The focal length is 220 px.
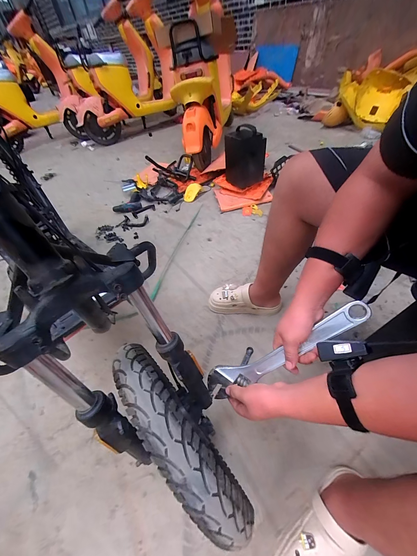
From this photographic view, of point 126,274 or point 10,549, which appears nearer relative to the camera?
point 126,274

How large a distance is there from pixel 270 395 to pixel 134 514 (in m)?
0.457

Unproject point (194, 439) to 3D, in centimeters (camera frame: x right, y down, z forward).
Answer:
(-1.8, 21.9, 30.3)

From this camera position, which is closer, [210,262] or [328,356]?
[328,356]

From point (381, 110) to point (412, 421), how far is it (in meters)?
2.457

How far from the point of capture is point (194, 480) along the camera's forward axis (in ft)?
0.907

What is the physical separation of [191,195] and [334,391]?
1.362 metres

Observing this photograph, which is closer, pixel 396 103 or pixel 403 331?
pixel 403 331

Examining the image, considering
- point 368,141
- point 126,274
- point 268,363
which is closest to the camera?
point 126,274

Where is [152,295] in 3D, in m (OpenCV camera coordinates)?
(-0.239, 0.076, 0.957)

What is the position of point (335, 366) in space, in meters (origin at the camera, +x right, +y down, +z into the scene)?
(0.197, 0.136, 0.346)

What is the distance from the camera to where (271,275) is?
69.2 cm

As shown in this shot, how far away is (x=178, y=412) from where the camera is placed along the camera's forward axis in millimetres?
316

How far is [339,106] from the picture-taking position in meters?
1.868

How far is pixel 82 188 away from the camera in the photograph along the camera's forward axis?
1623mm

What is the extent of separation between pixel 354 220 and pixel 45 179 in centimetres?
221.3

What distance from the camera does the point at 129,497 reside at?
0.539 meters

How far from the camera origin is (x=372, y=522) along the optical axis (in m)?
0.327

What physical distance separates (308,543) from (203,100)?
6.382 feet

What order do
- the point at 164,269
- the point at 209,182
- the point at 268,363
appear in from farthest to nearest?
the point at 209,182 > the point at 164,269 > the point at 268,363

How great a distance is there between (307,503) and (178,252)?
0.949m

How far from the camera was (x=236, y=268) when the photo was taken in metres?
1.012

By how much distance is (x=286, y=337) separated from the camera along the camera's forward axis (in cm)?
40.4
